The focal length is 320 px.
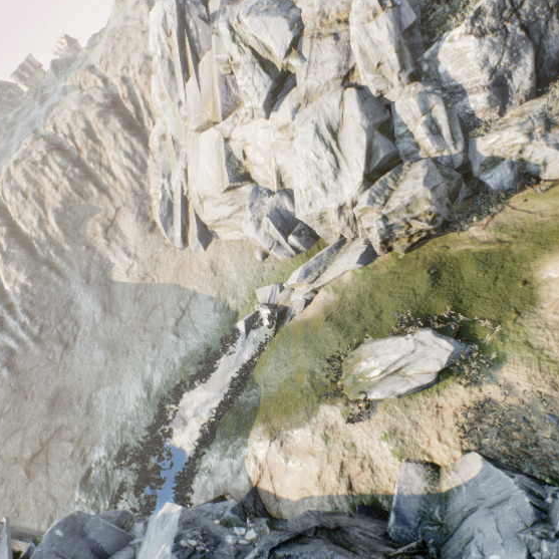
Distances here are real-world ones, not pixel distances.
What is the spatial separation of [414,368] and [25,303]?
104 feet

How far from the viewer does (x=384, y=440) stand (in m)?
8.91

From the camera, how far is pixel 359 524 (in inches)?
259

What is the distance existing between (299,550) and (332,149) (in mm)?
14947

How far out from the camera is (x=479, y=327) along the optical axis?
31.2 ft

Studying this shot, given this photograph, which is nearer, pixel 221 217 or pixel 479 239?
pixel 479 239

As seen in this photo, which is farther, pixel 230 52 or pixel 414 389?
pixel 230 52

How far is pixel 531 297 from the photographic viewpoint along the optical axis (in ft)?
30.0

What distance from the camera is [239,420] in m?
14.3

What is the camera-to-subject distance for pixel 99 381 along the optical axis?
889 inches

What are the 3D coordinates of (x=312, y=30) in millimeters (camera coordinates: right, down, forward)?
(1567, -11829, 15942)

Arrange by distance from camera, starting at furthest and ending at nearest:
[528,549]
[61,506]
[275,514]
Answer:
[61,506] > [275,514] > [528,549]

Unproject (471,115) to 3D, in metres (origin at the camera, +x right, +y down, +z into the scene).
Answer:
(7.51, -6.37, 13.01)

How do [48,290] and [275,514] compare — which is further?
[48,290]

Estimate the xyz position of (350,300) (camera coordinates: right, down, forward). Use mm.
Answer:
(3034, 938, 13726)

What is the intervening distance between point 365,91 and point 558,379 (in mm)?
13501

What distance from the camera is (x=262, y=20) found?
16.7 metres

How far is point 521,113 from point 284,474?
15.2 metres

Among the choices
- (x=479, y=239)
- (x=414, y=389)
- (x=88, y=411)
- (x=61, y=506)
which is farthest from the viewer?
(x=88, y=411)

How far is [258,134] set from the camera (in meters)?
19.3

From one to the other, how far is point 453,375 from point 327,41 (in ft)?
50.7

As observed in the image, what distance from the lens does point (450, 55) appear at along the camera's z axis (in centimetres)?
1281

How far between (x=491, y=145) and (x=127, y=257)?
84.2 feet
